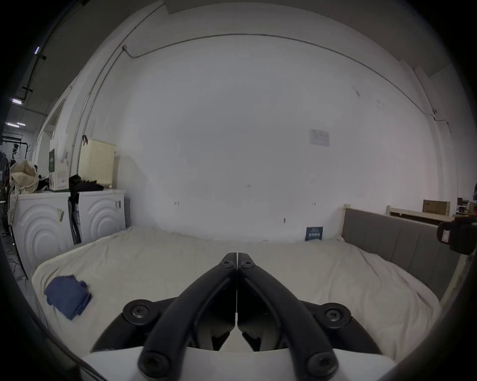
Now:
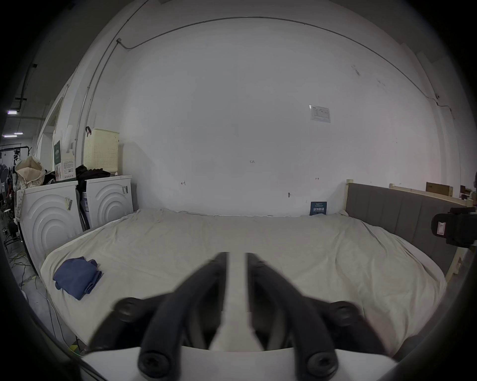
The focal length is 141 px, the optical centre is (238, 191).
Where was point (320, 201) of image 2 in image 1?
[316, 227]
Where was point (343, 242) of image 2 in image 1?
[338, 273]
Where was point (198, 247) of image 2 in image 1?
[189, 276]
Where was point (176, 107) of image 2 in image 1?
[174, 123]
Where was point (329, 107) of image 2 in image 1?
[328, 130]
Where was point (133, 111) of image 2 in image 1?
[131, 123]
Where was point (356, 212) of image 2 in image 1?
[353, 238]
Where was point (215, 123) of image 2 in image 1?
[212, 143]
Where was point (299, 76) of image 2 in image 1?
[300, 98]
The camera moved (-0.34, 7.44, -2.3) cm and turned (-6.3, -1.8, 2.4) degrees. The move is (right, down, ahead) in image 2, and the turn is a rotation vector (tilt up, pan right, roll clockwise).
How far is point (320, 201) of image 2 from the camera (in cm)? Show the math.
Same point in image 1: (316, 227)
Lens distortion: too large to triangulate
Depth by eye ~ 118.5 cm
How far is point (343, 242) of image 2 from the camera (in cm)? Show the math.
Same point in image 1: (338, 273)
Lens distortion: too large to triangulate
Depth by eye ~ 58.5 cm
